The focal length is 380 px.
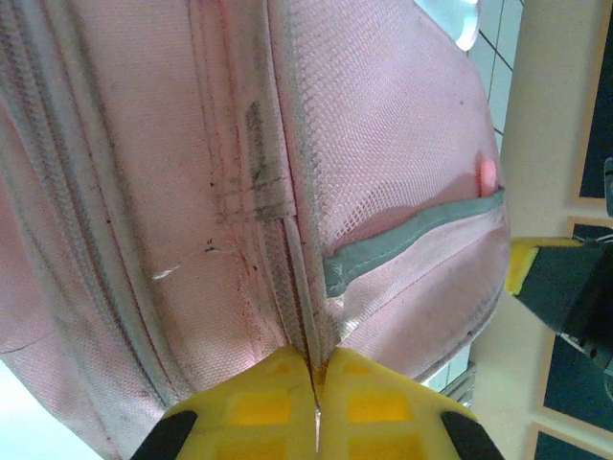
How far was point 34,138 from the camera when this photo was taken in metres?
0.086

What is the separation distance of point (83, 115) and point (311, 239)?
62mm

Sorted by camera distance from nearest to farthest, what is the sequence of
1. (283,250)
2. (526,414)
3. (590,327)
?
(283,250) → (590,327) → (526,414)

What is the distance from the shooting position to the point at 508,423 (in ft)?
2.182

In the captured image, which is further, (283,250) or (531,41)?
(531,41)

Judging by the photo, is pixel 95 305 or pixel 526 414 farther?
pixel 526 414

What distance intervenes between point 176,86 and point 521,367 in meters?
0.737

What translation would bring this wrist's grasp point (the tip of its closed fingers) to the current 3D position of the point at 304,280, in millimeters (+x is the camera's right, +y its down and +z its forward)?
(-2, -23, -5)

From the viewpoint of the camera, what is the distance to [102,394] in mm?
107

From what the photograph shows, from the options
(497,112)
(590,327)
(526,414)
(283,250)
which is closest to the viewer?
(283,250)

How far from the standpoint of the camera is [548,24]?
0.611 meters

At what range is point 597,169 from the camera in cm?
57.9

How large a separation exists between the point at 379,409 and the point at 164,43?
10.0 cm

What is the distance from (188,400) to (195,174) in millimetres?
61

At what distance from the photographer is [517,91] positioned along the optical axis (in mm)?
638

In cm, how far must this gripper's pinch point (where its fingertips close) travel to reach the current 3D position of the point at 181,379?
4.0

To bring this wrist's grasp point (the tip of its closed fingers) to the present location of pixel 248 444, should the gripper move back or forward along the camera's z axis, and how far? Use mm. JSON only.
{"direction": "back", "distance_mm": 34}

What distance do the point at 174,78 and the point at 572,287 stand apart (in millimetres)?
243

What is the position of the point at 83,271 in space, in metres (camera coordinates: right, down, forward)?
(-0.057, 0.010, 0.096)

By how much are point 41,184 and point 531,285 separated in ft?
0.838

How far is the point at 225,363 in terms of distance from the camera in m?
0.111

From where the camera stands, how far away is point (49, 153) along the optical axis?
3.44 inches

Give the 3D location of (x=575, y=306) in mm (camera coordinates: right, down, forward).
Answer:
(162, 44, 225)

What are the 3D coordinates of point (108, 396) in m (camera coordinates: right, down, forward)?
(-0.056, 0.047, 0.108)

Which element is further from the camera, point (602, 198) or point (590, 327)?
point (602, 198)

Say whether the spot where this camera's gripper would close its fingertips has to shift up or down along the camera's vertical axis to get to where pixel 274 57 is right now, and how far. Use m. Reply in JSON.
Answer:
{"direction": "up", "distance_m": 0.074}

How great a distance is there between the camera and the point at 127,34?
0.093 m
